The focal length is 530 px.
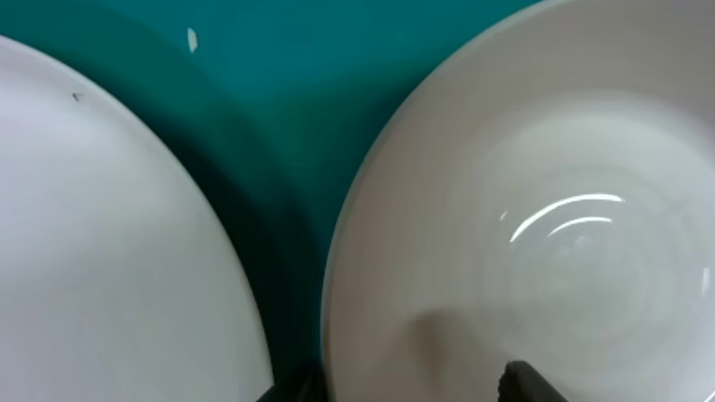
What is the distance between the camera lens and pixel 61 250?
0.14 metres

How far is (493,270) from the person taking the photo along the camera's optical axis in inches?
4.84

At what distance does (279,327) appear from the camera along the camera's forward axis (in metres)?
0.14

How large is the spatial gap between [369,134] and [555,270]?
58 millimetres

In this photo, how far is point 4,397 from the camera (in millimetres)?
149

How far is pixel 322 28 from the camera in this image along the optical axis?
141 millimetres

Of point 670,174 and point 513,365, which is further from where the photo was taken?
point 670,174

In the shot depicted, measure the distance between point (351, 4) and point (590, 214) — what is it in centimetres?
8.1

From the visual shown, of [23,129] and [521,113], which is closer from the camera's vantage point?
[521,113]

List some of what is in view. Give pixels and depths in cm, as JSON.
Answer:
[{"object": "teal tray", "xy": [319, 0], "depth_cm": 14.1}, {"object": "large pink plate", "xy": [41, 263], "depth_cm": 14.6}, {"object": "small pink saucer", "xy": [596, 196], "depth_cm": 11.9}]

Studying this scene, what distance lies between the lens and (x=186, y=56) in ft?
0.48

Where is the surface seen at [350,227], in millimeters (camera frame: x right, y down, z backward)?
(-1, 6, -112)

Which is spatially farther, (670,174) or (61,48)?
(61,48)

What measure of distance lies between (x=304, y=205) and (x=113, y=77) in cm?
6.2

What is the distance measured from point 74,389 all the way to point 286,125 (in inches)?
3.48

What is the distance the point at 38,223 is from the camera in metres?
0.15

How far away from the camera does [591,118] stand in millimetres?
113

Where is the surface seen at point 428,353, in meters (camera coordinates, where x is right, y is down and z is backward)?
(0.017, 0.035, -0.122)
